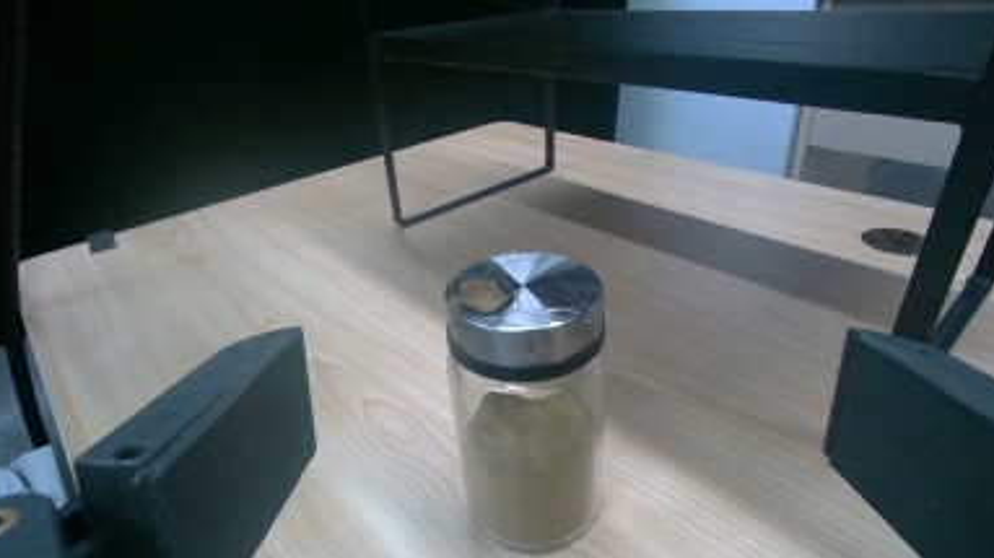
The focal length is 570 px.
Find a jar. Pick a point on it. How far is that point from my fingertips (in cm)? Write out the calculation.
Where the fingertips would meet: pixel (562, 344), depth ≈ 11.2 cm
Jar: pixel (525, 297), depth ≈ 23.6 cm
Forward = object depth - fingertip depth = 23.6 - 11.2 = 12.4 cm
Right of the fingertips ≈ -0.6 cm
Down from the fingertips ≈ -1.2 cm
Straight-line distance = sqrt(forward^2 + right^2 + down^2) = sqrt(12.4^2 + (-0.6)^2 + (-1.2)^2) = 12.5 cm
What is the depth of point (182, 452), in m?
0.06
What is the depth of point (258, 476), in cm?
7.9
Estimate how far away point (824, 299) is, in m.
0.46
